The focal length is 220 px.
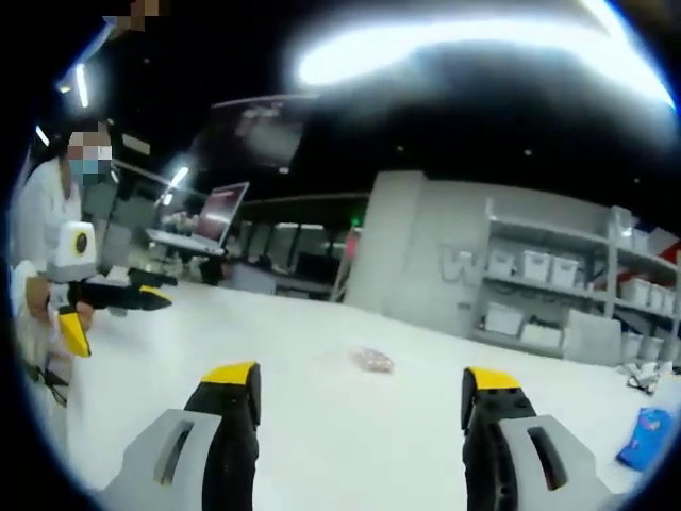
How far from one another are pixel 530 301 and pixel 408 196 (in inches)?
84.70

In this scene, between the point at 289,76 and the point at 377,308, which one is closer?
the point at 289,76

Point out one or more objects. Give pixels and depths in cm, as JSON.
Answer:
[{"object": "bag", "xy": [372, 360], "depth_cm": 39.0}]

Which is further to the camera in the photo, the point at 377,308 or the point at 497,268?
the point at 377,308

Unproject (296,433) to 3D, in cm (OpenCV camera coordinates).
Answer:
(-5.6, 15.8, 16.3)

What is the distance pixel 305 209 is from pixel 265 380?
440.7 cm

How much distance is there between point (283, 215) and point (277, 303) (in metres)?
4.240

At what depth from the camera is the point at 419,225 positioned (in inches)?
119.36

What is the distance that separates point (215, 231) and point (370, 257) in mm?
2504

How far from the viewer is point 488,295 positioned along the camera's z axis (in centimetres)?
236.3

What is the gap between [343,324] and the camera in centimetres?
75.9

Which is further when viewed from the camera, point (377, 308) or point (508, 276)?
point (377, 308)

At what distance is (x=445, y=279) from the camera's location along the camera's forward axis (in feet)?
8.905

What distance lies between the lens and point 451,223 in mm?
2818

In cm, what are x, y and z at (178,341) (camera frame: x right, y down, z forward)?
(-26.1, 11.1, 24.2)

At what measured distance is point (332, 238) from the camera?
12.906ft

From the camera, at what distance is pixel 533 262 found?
162.5cm

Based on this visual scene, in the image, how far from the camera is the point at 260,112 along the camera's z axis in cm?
68.0
